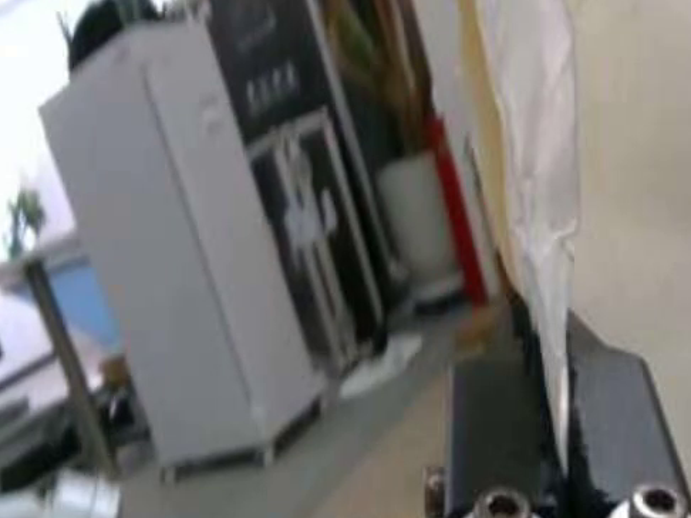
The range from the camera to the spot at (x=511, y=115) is 12 centimeters.
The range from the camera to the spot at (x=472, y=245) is 261 centimeters.
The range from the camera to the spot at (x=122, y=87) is 205 centimeters.
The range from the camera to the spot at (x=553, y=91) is 11 centimeters.
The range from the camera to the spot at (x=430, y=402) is 194 centimeters.
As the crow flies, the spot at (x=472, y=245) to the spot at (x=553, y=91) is 254 centimeters.
